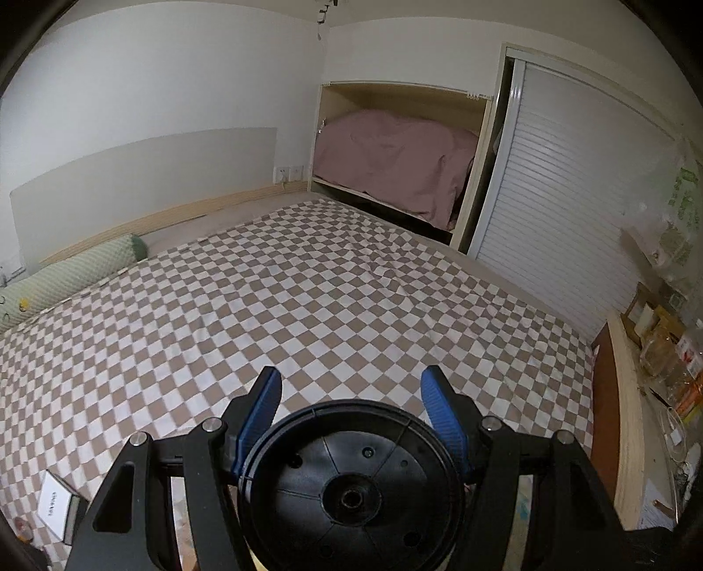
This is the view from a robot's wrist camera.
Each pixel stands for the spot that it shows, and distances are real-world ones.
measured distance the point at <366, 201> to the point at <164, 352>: 105.8 cm
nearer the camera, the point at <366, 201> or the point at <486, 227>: the point at <486, 227>
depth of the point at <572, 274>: 67.4 cm
